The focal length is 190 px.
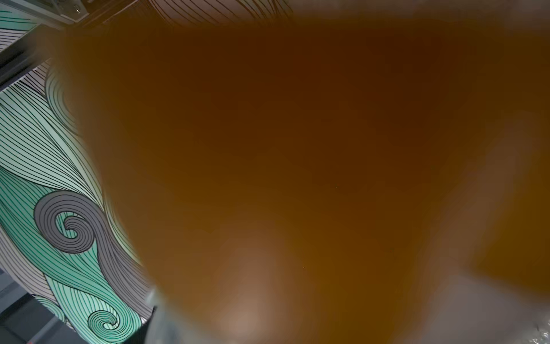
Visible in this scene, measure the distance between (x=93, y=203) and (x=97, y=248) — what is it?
128 millimetres

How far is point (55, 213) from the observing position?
47.3cm

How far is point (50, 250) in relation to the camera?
1.647ft

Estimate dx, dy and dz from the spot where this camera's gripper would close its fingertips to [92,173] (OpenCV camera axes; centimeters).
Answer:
(-43.8, -4.2, 35.4)

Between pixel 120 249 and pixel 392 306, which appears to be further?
pixel 120 249

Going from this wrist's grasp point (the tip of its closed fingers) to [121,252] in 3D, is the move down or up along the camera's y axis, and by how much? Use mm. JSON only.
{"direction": "down", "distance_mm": 156}

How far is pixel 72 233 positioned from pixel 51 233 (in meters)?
0.045

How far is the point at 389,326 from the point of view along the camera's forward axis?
80 mm

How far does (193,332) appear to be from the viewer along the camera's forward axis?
0.392 feet

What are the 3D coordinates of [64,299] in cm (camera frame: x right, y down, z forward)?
(-61.9, 34.6, 55.2)

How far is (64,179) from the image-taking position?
45.1 cm

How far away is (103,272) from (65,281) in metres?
0.109

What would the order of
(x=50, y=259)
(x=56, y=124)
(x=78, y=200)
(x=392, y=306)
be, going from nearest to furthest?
(x=392, y=306) → (x=56, y=124) → (x=78, y=200) → (x=50, y=259)

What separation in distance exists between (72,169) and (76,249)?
0.703 feet

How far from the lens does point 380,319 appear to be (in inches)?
7.43

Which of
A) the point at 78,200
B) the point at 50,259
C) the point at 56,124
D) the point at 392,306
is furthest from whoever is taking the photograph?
the point at 50,259

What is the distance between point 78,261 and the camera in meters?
0.520

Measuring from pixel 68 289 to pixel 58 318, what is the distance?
11.1cm

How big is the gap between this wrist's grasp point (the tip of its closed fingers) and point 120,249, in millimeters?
616

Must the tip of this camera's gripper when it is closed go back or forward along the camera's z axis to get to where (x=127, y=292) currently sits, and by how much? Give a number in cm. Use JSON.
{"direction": "forward", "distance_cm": 46.4}

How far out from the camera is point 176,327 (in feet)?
0.272

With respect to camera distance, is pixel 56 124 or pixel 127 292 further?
pixel 127 292

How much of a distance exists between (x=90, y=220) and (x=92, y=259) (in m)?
0.116

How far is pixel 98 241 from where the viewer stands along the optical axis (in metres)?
0.506

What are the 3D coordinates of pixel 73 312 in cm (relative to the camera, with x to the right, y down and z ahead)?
(-60.7, 38.8, 56.7)

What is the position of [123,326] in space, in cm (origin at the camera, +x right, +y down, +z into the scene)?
(-48.4, 45.2, 59.7)
